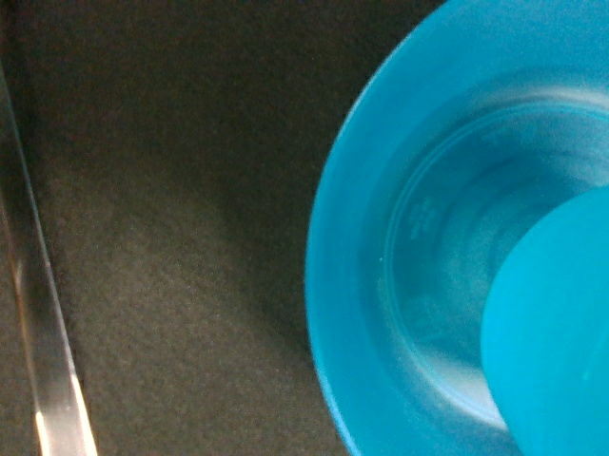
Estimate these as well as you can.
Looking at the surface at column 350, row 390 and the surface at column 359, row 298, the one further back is the surface at column 359, row 298.
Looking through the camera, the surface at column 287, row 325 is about 14.8 cm away.
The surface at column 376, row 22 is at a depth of 14.8 cm.
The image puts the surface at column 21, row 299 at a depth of 14.9 cm.
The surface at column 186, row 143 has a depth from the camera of 14.9 cm.
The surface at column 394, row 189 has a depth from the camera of 14.5 cm.
